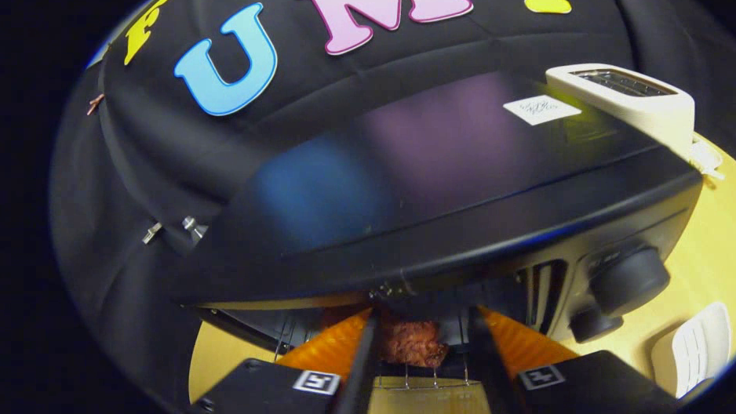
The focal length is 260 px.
- From where this photo was taken, how far away is the open oven at pixel column 451, row 180? A rough figure will do. Write numbers in words.
- nine centimetres
- How far off is the open oven at pixel column 451, row 180 from pixel column 347, row 98? A rough figure will do. Write numbers in words.
- fifty-two centimetres
- Which one is less deep in the scene, pixel column 535, row 118 or pixel column 377, row 147?
- pixel column 535, row 118
- What is the distance between the camera and pixel column 343, row 186? A rough figure will do. Write numbers in words.
- thirteen centimetres
